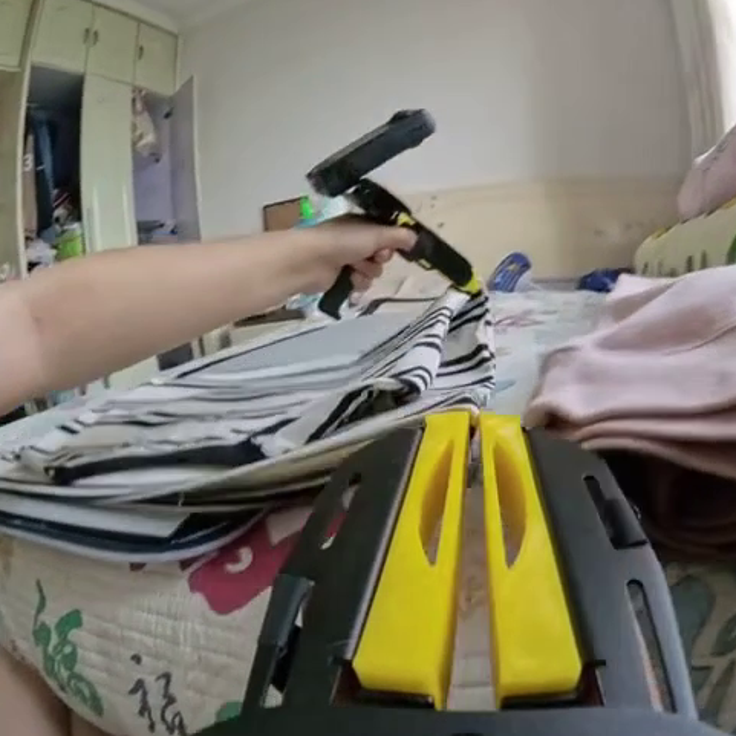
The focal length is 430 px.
> Determine whether the surface at (354, 77) is positioned at a distance of less than 1 m from the camera. (yes/no)
No
> Determine whether the surface at (218, 192) is positioned at a distance of less than 3 m from the camera. (yes/no)
No
> Determine whether the surface at (530, 368) is positioned at a distance of less than 1 m from the camera. (yes/no)
Yes
